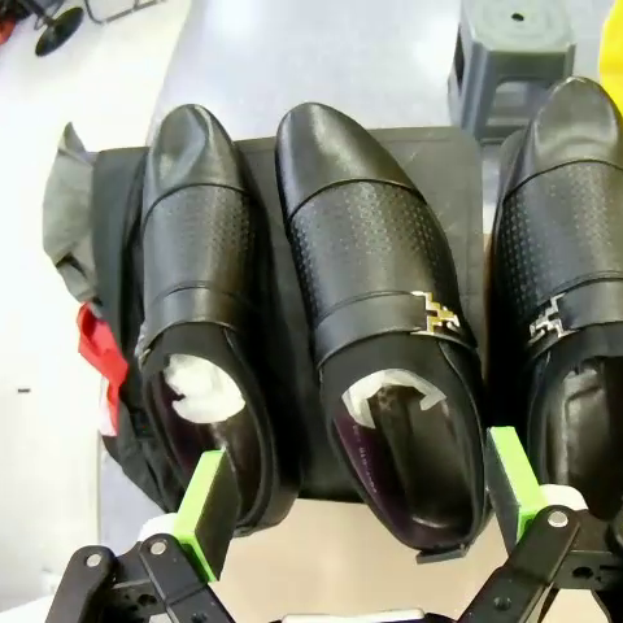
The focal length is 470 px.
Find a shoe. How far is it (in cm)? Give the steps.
Location: (395, 353)
Opposite edges: (312, 342), (461, 312)
Size in the image = sqrt((461 - 312)**2 + (342 - 312)**2) = 152 px
True size ~ 7.3 cm
Distance from the camera = focal length * true size / size in the image = 470 * 7.3 / 152 = 22.6 cm
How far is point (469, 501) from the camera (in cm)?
21.2
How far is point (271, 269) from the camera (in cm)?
30.8
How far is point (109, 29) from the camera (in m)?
1.801
